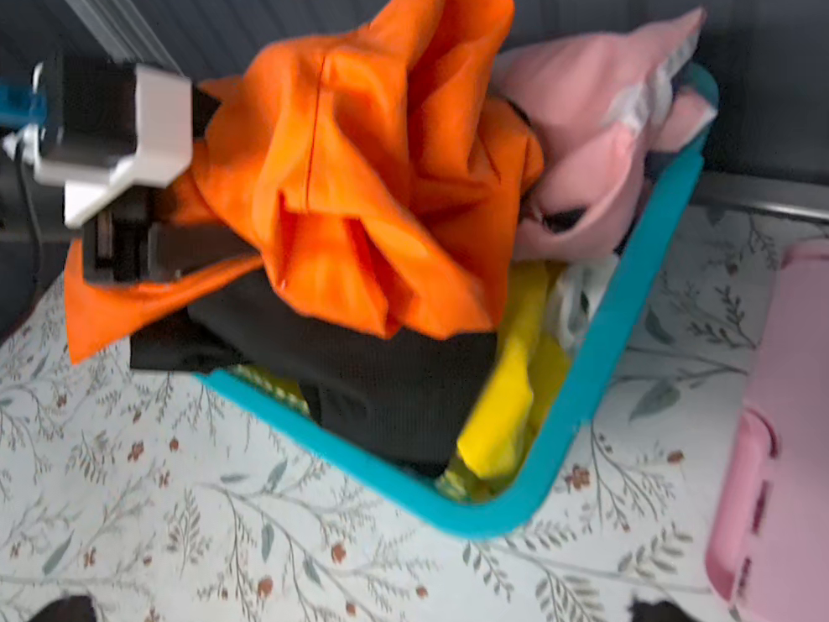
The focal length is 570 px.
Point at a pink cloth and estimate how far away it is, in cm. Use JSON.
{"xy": [589, 102], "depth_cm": 24.6}
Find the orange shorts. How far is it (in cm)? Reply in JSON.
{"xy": [371, 180], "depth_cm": 18.4}
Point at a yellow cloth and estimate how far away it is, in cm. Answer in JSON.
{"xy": [509, 373], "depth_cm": 24.9}
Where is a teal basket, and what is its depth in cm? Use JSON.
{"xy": [589, 373], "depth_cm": 23.9}
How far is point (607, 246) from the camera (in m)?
0.249
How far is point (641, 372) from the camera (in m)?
0.336
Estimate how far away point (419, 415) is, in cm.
23.8
